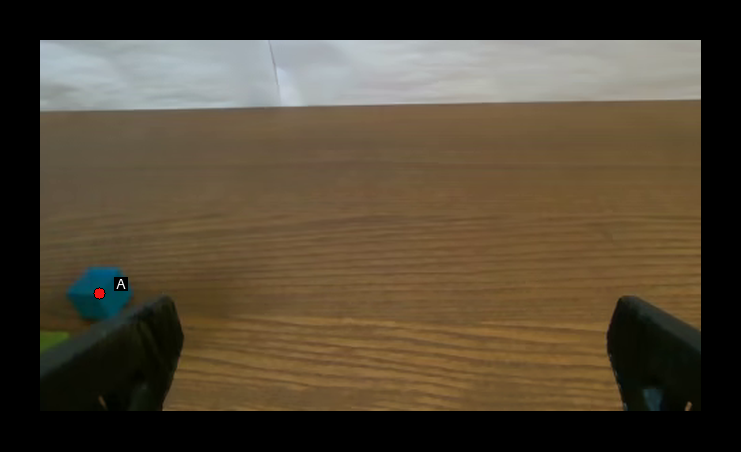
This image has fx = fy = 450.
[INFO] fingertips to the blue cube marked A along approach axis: 165 mm
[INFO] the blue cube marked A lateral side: Left
